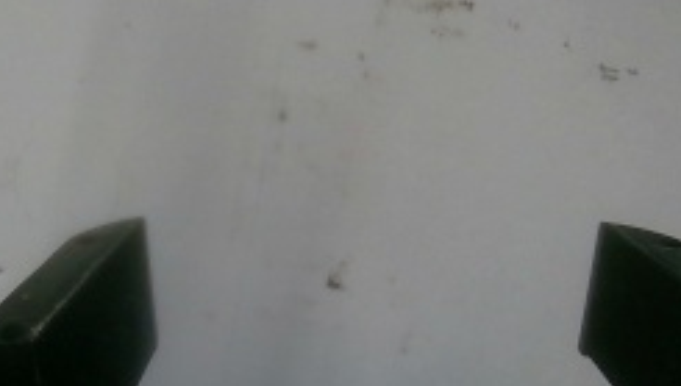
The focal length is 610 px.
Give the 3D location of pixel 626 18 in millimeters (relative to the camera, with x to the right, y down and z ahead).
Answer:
(117, -72, 259)

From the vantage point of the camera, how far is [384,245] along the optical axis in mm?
264

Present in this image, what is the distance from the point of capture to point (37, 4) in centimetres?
26.5

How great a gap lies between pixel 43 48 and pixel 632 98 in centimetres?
25.4

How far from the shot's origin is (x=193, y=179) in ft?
0.869

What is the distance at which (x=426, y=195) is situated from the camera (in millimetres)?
263

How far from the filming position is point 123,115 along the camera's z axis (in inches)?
10.43

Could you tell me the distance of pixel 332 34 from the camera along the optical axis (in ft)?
0.860

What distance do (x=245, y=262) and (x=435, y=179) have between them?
0.296ft

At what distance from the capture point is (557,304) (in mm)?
263

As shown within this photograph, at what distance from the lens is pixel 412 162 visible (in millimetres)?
263

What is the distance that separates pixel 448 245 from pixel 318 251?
57 mm

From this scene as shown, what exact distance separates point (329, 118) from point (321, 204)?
3.7cm

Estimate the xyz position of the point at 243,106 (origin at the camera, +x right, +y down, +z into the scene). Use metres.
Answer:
(-0.043, -0.037, 0.264)

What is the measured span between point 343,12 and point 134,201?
123 millimetres

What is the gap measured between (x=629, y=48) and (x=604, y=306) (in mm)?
194

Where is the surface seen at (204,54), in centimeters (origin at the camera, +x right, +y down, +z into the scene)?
(-5.9, -6.0, 26.4)

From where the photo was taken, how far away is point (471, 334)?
10.39 inches
